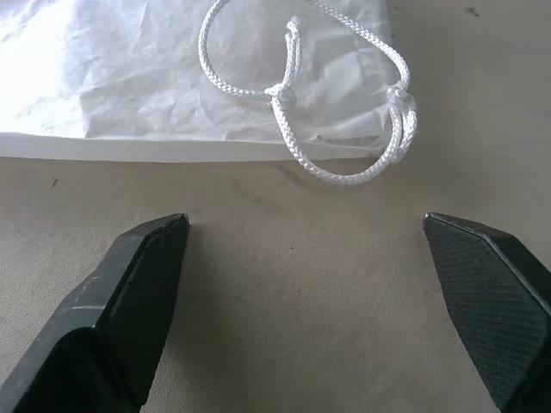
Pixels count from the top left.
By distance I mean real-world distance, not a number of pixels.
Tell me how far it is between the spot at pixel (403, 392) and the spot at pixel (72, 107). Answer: The distance is about 4.3 inches.
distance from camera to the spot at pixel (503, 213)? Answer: That's 3.9 inches.
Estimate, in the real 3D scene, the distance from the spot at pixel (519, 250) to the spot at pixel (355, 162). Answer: Around 1.9 inches, point to point.
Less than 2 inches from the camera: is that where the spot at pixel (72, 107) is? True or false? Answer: False.
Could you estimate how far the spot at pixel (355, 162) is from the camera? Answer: Looks like 4.1 inches.
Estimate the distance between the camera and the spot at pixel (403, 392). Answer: It's roughly 3.2 inches from the lens.
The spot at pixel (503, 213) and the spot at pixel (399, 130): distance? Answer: They're about 1.7 inches apart.
